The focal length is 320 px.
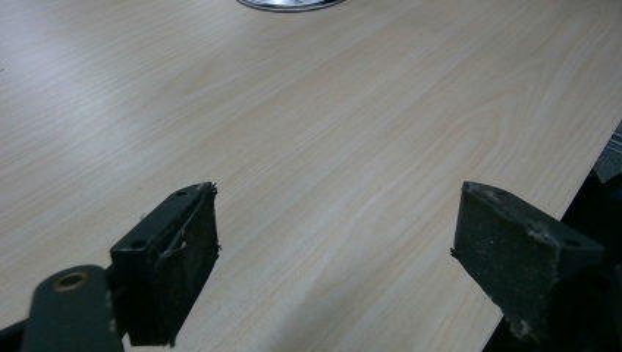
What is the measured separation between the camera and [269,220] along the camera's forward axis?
0.168 metres

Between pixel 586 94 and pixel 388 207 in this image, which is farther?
pixel 586 94

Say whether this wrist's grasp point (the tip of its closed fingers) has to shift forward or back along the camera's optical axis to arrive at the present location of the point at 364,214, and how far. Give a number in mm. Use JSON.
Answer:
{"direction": "forward", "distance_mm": 55}

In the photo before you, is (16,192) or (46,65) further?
(46,65)

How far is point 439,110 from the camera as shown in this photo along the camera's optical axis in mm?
219

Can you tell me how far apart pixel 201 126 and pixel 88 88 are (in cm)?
11.9

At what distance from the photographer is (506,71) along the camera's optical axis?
0.246 meters

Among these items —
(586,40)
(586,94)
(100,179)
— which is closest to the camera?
(100,179)

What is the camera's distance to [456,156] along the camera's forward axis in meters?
0.192

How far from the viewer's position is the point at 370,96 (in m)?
0.233

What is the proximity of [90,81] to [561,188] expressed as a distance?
34.6 cm

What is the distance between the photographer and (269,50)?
0.283 m

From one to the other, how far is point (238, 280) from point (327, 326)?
46 mm

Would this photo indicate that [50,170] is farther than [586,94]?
No

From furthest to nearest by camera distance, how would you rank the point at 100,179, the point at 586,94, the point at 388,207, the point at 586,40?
the point at 586,40
the point at 586,94
the point at 100,179
the point at 388,207

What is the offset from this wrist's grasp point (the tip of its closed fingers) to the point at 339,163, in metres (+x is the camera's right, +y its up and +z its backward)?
(0.007, 0.014, -0.079)

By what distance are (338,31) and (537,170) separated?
207 millimetres

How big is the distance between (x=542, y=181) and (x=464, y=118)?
0.062 meters

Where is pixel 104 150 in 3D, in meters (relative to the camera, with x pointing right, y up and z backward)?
(-0.135, 0.017, -0.209)

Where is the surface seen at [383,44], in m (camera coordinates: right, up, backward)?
(0.066, 0.116, -0.281)

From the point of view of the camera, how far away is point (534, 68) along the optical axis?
247mm

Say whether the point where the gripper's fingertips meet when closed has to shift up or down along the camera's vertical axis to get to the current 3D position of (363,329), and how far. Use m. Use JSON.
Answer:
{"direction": "down", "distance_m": 0.058}

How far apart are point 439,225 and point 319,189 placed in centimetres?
6.6

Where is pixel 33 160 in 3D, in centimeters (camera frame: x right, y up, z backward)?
(-18.1, 1.0, -20.6)

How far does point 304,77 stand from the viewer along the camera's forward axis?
9.95 inches

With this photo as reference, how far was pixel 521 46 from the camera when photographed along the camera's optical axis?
270mm

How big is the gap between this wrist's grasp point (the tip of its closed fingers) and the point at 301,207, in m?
0.063
